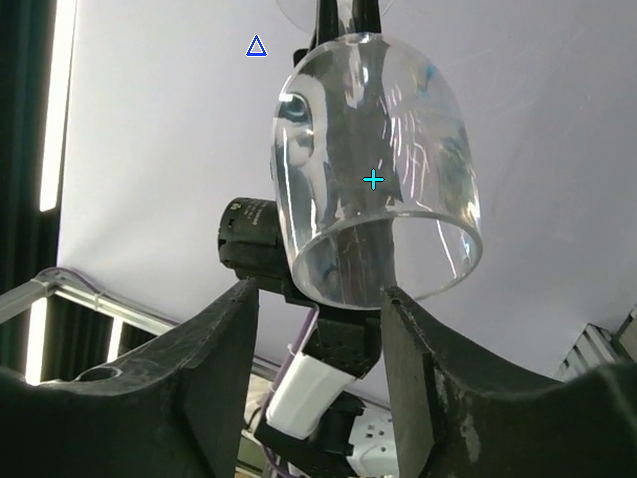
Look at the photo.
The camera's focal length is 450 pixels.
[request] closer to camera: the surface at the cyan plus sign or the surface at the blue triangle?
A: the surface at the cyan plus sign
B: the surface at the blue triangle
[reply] A
